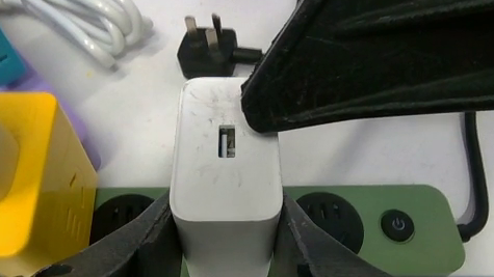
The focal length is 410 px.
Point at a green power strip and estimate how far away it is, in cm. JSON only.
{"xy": [433, 252], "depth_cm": 18.7}
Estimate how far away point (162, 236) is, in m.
0.10
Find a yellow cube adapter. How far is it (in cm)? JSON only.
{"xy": [35, 225], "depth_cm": 12.0}
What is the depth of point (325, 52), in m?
0.10
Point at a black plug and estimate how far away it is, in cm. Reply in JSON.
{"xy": [209, 52], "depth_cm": 25.6}
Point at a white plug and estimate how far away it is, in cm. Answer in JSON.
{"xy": [225, 197], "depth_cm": 11.1}
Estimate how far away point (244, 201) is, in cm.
11.0
